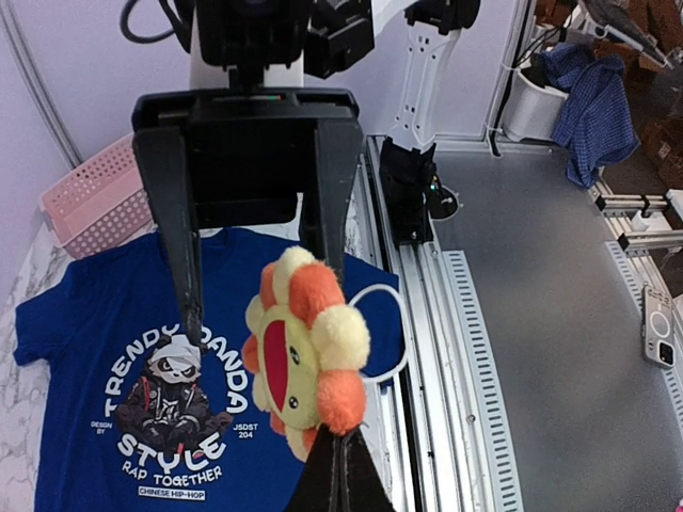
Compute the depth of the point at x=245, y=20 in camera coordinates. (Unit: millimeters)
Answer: 99mm
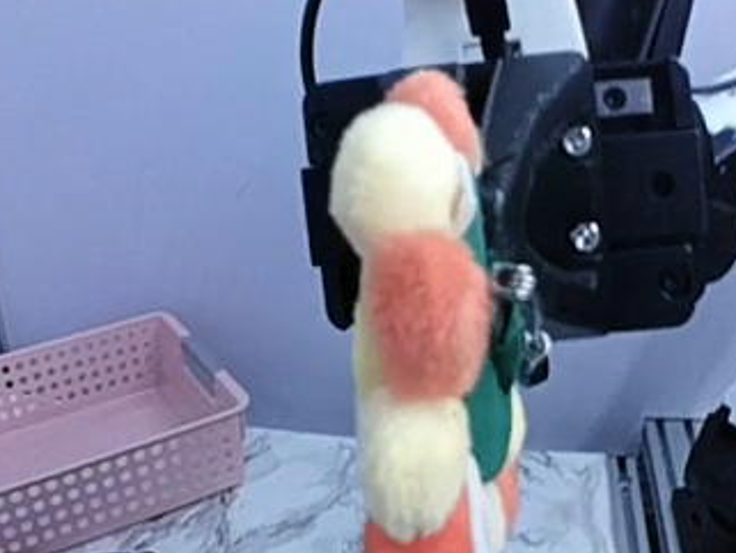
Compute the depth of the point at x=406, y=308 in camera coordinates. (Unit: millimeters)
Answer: 74mm
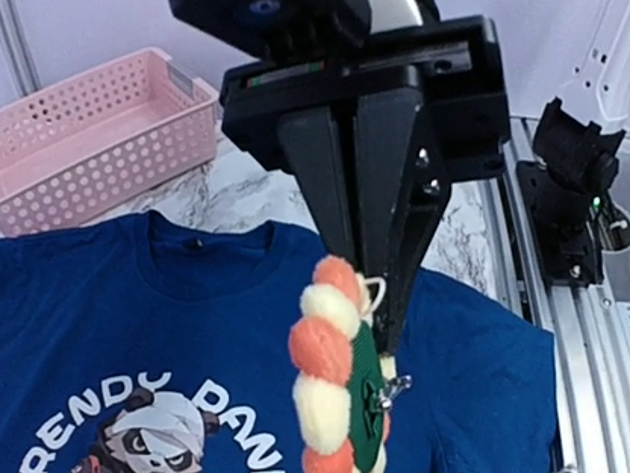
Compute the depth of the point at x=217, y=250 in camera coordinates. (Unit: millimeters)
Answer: 498mm
